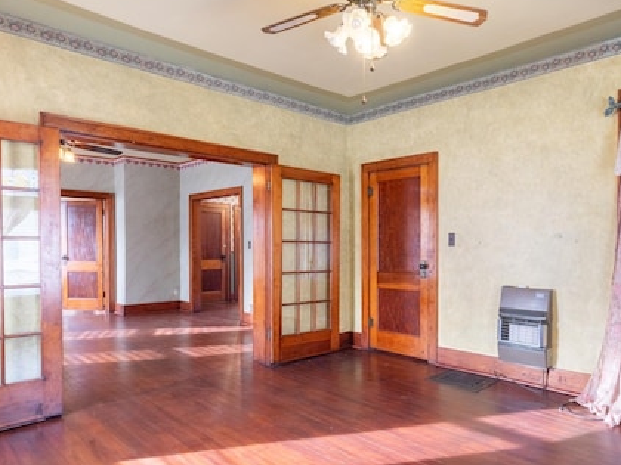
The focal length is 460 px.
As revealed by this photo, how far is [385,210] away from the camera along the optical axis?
5322mm

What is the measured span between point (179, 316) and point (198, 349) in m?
2.65

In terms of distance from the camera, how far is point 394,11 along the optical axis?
3237mm

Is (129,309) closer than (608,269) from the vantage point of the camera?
No

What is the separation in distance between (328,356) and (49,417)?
274 cm

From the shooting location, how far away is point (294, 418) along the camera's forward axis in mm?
3269

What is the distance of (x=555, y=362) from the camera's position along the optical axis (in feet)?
12.2

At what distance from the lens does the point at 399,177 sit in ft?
16.9

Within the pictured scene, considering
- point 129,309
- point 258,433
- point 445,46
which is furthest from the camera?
point 129,309

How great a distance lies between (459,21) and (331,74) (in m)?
2.08

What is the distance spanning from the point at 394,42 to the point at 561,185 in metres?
2.19

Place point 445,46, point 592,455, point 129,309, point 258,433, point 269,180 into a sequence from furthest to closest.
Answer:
point 129,309
point 269,180
point 445,46
point 258,433
point 592,455

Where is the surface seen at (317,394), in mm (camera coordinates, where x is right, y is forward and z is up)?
(66, 3792, -1375)

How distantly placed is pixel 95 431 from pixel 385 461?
6.40 ft

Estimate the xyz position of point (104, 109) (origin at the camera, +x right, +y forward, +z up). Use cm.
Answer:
(-161, 387, 96)

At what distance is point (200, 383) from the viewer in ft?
13.8

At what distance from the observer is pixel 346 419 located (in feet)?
10.5

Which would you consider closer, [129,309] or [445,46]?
[445,46]

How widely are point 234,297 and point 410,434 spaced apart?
7.78 m

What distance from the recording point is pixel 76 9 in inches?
134

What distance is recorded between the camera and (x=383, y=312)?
5.28 m

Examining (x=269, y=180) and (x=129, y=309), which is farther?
(x=129, y=309)

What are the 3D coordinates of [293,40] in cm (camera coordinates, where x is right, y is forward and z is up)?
(-12, 374, 150)
